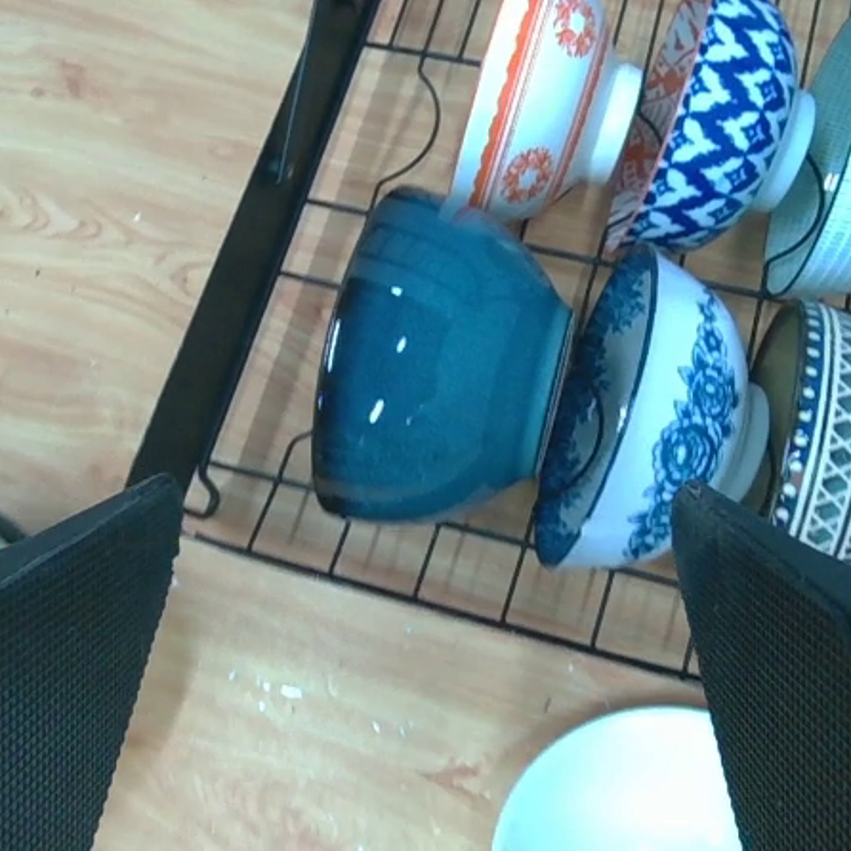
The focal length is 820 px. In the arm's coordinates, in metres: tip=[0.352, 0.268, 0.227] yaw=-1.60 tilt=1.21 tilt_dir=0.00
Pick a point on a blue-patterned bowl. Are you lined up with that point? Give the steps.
Blue-patterned bowl: pixel (657, 413)
Going straight down, the gripper lands at: (492, 602)
Error right in the picture: about 0.056 m
Error up in the picture: about 0.042 m
Picture right, in the arm's axes = (cos(yaw), sin(yaw)) = (cos(-1.60), sin(-1.60)) = (-0.029, -1.000)
Picture up, in the arm's axes = (-sin(yaw), cos(yaw)) = (1.000, -0.029)
Move = error right * picture right + error up * picture up = 0.056 * (-0.029, -1.000) + 0.042 * (1.000, -0.029) = (0.040, -0.057) m
New position = tip + move = (0.352, 0.268) + (0.040, -0.057) = (0.392, 0.211) m
Length of the move = sqrt(0.040^2 + (-0.057)^2) = 0.070 m
Lined up (within 0.02 m)? 0.070 >= 0.02, so no
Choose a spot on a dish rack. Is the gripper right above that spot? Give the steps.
Dish rack: pixel (365, 134)
Going straight down, the gripper lands at: (492, 602)
Error right in the picture: about -0.061 m
Error up in the picture: about 0.229 m
Picture right, in the arm's axes = (cos(yaw), sin(yaw)) = (cos(-1.60), sin(-1.60)) = (-0.029, -1.000)
Picture up, in the arm's axes = (-sin(yaw), cos(yaw)) = (1.000, -0.029)
Move = error right * picture right + error up * picture up = -0.061 * (-0.029, -1.000) + 0.229 * (1.000, -0.029) = (0.231, 0.054) m
New position = tip + move = (0.352, 0.268) + (0.231, 0.054) = (0.583, 0.322) m
Length of the move = sqrt(0.231^2 + 0.054^2) = 0.237 m
Lined up (within 0.02 m)? 0.237 >= 0.02, so no
